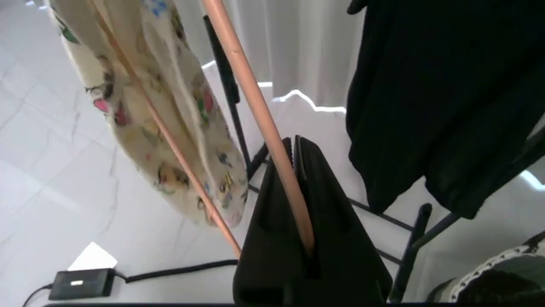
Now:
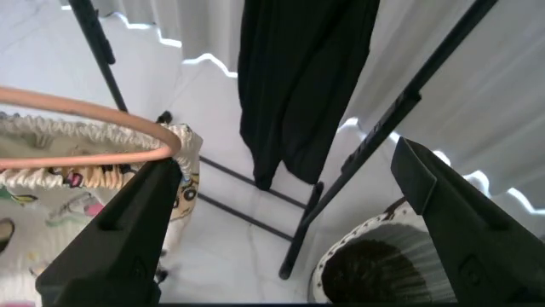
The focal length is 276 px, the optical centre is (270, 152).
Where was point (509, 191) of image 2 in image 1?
out of view
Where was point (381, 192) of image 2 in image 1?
[502, 218]
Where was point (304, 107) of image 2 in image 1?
[454, 149]
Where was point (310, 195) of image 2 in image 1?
[417, 217]
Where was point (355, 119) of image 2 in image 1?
hidden
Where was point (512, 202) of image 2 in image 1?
out of view
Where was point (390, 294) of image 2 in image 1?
out of view
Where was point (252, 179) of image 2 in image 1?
[354, 200]
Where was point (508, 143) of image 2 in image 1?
out of view
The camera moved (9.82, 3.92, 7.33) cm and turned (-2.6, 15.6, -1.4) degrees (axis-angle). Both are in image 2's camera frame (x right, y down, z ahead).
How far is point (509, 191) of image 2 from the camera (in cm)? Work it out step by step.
In image 1: out of view, so can't triangulate
Estimated depth ≈ 130.9 cm
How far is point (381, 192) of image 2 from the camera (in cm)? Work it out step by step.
In image 1: (502, 218)
Lens distortion: too large to triangulate
Estimated depth ≈ 119.5 cm
